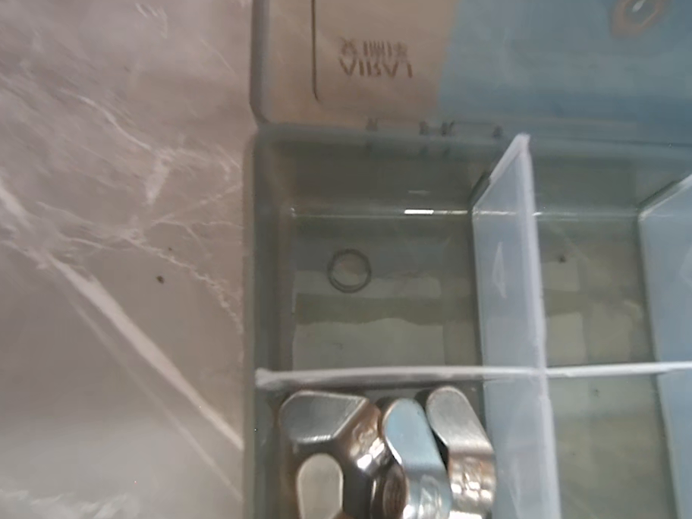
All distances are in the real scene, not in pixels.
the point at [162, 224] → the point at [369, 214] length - 7 centimetres
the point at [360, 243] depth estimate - 19 centimetres
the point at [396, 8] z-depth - 22 centimetres
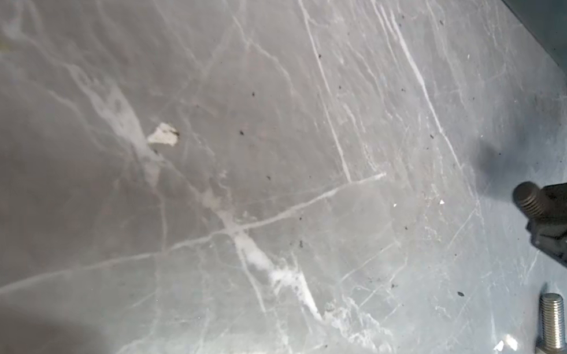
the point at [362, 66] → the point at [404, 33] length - 3 centimetres
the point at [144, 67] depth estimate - 11 centimetres
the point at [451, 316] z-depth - 20 centimetres
